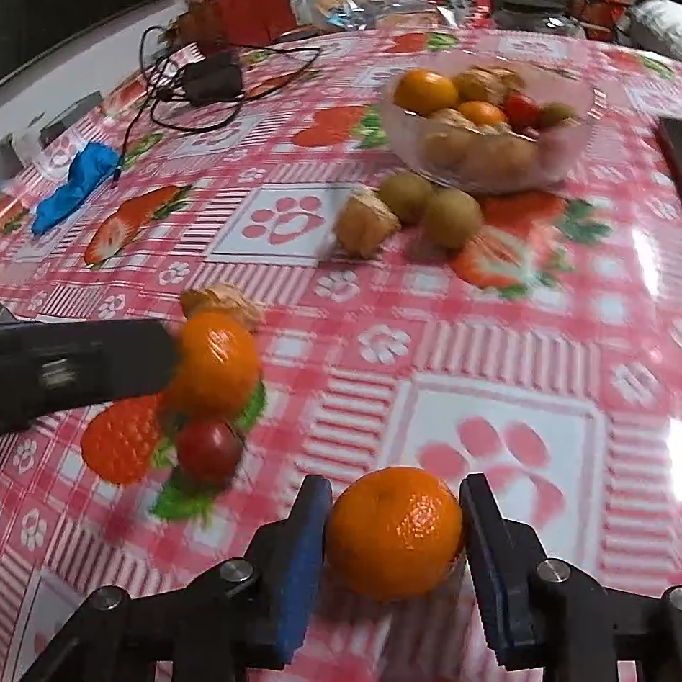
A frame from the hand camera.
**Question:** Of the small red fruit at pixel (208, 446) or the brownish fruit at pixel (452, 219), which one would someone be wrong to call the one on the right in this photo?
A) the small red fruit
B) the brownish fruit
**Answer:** A

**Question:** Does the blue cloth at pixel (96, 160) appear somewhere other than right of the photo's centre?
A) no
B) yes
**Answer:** B

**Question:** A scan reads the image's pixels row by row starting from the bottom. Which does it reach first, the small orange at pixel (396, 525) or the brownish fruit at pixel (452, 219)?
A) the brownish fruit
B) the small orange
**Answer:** B

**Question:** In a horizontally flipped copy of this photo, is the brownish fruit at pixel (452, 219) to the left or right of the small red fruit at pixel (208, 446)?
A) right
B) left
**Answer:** B

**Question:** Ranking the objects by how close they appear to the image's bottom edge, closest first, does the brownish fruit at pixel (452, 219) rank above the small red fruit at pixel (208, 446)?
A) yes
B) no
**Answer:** B

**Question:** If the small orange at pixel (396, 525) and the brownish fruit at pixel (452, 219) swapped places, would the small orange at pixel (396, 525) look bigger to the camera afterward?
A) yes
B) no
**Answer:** B

